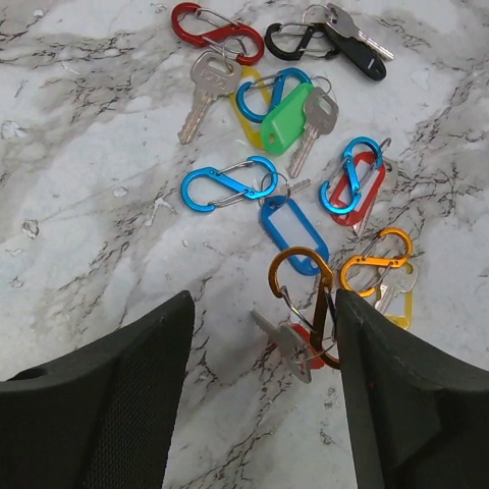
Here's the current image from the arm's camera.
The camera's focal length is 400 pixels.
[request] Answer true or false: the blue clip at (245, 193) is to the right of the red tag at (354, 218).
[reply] False.
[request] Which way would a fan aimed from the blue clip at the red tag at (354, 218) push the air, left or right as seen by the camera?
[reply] Right.
